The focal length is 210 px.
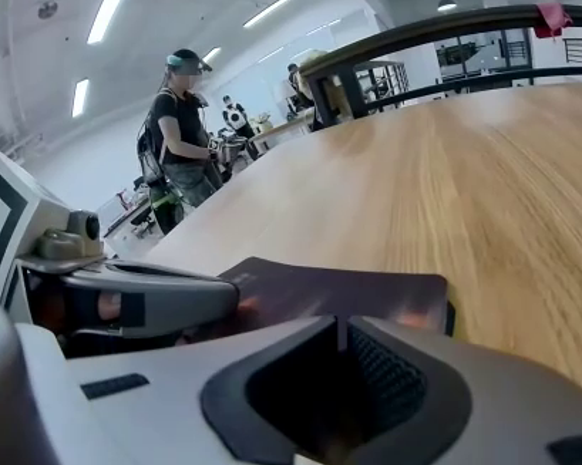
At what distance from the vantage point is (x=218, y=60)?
4700 millimetres

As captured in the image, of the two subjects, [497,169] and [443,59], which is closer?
[497,169]

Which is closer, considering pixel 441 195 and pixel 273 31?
pixel 441 195

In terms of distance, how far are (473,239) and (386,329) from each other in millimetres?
107

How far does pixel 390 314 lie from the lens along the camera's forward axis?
0.121 meters

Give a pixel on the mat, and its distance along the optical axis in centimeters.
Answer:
[336, 285], 15.4 centimeters

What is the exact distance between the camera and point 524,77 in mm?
350

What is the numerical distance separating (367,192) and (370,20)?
5.514 m

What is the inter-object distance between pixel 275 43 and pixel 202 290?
6045mm

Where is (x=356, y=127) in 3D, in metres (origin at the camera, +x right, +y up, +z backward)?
(0.185, 0.314, -0.567)

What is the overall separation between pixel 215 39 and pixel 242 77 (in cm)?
120.7

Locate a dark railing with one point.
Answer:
(565,22)

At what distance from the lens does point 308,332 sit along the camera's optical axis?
0.096 m

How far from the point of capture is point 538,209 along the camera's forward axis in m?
0.101

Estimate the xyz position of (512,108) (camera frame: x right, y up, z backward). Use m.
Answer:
(0.431, 0.249, -0.240)

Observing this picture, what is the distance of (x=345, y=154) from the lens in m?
0.403

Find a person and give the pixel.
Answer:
(181, 138)

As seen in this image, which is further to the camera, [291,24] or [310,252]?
[291,24]

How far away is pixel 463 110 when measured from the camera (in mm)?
335

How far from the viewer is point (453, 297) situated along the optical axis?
0.105m
